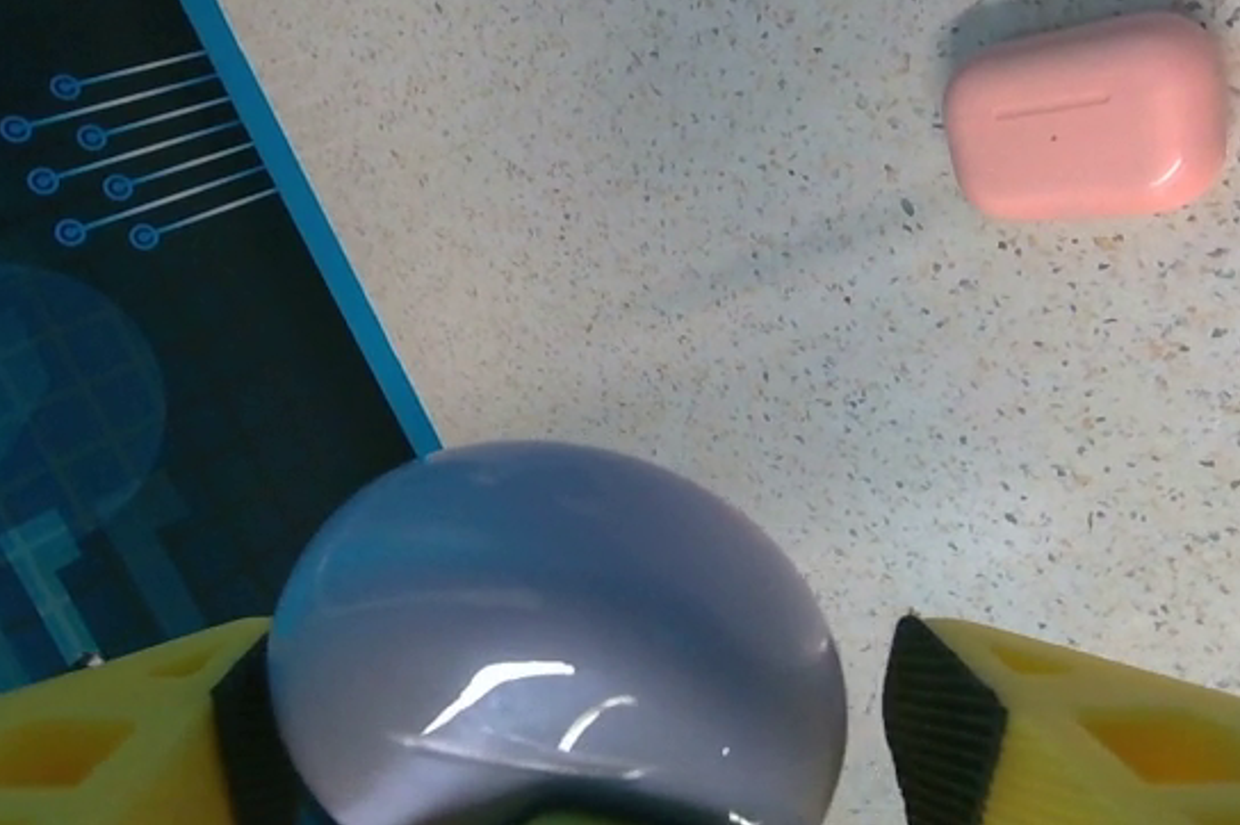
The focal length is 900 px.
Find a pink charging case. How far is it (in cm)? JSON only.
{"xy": [1097, 119], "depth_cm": 19.6}
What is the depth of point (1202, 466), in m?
0.230
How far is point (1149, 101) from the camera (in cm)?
18.7
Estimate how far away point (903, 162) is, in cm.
25.9
